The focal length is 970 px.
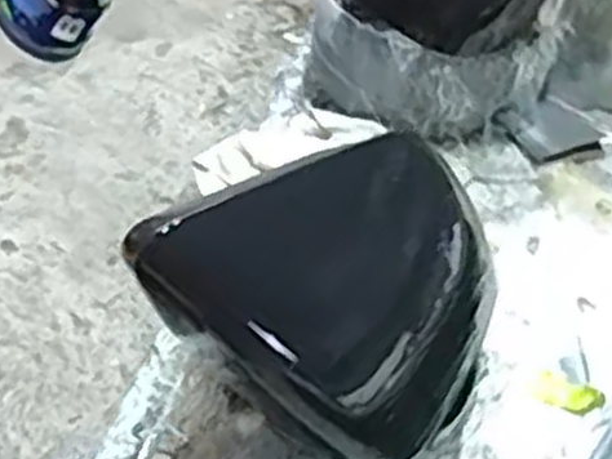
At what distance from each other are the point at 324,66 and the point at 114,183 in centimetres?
109.6

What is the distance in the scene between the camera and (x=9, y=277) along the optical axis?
65.27 inches

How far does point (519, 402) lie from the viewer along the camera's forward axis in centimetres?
62.4

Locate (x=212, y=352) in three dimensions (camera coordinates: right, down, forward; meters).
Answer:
(-0.046, 0.060, 0.472)

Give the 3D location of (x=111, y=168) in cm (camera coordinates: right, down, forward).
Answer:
(-36.7, -11.4, 185.4)

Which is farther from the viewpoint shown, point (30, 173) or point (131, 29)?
point (131, 29)

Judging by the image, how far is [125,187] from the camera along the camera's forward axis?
182.1cm

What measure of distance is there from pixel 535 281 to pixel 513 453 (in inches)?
6.00

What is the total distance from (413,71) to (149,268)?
14.86 inches

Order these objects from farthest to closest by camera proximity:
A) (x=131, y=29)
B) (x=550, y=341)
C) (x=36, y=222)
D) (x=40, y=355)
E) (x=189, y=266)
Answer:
(x=131, y=29) → (x=36, y=222) → (x=40, y=355) → (x=550, y=341) → (x=189, y=266)

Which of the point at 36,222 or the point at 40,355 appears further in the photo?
the point at 36,222

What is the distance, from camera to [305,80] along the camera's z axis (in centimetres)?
87.1

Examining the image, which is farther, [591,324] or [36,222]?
[36,222]

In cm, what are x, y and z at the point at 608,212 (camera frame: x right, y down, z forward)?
(23.7, -1.3, 75.6)

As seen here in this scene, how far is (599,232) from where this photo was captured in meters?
0.747

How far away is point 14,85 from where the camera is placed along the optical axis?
199.4 centimetres

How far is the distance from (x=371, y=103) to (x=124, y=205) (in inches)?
43.43

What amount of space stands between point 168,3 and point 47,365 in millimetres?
1021

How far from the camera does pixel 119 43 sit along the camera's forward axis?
2.076m

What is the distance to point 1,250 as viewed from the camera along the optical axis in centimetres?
169.8

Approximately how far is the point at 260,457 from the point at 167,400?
0.401ft

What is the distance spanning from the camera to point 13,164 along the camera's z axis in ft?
6.089

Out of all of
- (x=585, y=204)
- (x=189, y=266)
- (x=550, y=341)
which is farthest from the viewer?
(x=585, y=204)
